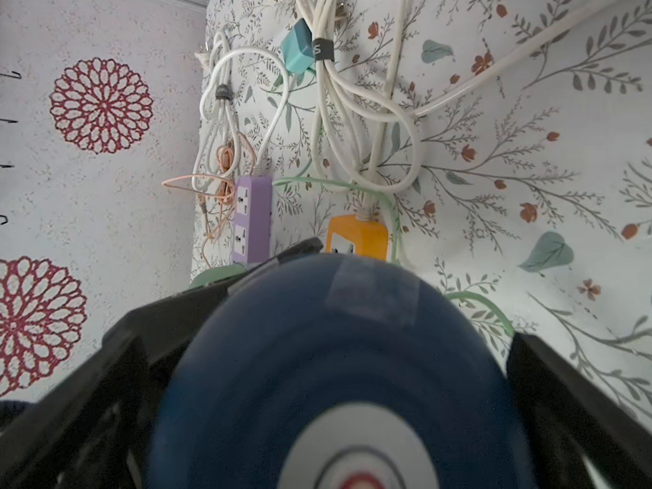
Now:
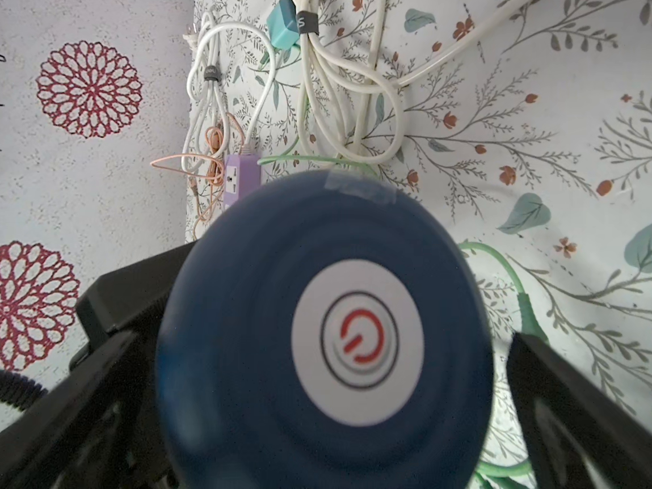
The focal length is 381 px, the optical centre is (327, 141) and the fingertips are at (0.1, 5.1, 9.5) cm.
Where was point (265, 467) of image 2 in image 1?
out of view
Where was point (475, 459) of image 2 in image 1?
out of view
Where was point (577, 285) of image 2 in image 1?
[602, 329]
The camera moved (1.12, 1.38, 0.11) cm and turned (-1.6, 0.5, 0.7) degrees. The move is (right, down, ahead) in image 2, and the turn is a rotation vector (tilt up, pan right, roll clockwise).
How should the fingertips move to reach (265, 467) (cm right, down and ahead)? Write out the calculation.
Same point in image 1: out of view, so can't triangulate
Depth ≈ 6.8 cm
Right of the camera ≈ -1.1 cm
Down from the camera ≈ 5.4 cm
Offset = (right, down, depth) - fingertips = (-1.1, 5.4, 6.8) - (0.1, 5.1, 9.5) = (-1.2, 0.3, -2.7) cm
Between the fingers? maybe
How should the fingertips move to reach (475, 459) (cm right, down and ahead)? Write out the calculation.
Same point in image 1: out of view, so can't triangulate
Depth ≈ 7.8 cm
Right of the camera ≈ 3.0 cm
Down from the camera ≈ 6.1 cm
Offset = (right, down, depth) - fingertips = (3.0, 6.1, 7.8) - (0.1, 5.1, 9.5) = (2.9, 1.0, -1.7) cm
Between the fingers? maybe
